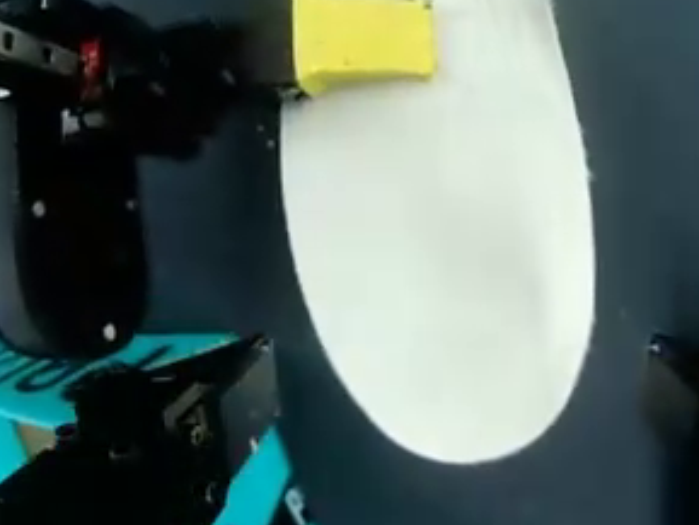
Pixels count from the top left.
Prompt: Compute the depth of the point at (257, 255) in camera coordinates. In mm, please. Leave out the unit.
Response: 367

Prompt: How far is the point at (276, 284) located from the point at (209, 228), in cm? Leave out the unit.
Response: 6.5

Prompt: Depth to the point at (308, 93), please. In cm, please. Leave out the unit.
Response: 12.5

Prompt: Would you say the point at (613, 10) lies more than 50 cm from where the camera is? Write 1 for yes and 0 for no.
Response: 0

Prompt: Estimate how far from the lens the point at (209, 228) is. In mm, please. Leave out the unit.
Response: 373

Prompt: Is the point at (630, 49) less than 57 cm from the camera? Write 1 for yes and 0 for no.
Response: 1

